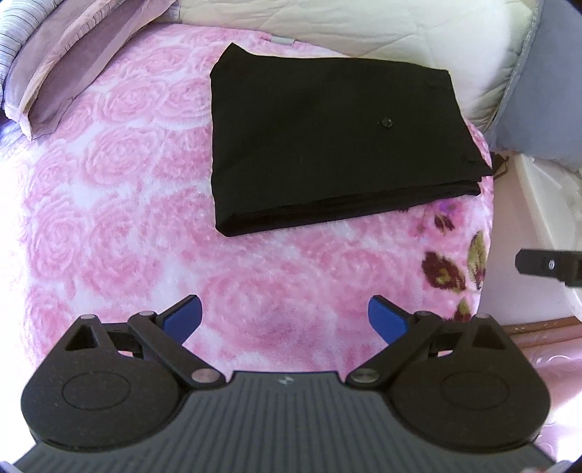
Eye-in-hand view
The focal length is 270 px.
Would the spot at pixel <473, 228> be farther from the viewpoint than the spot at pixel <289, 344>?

Yes.

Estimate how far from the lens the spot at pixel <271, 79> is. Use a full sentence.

In camera coordinates, the spot at pixel <271, 79> has a depth of 31.2 cm.

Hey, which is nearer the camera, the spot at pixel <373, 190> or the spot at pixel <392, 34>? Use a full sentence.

In the depth comparison of the spot at pixel <373, 190> and the spot at pixel <392, 34>, the closer one is the spot at pixel <373, 190>.

